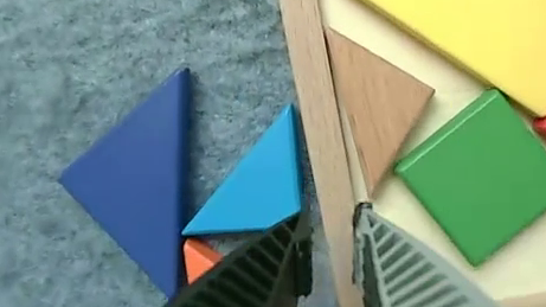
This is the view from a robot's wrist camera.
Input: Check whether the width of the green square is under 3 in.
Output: yes
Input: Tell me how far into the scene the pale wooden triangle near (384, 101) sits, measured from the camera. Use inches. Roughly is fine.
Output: 6
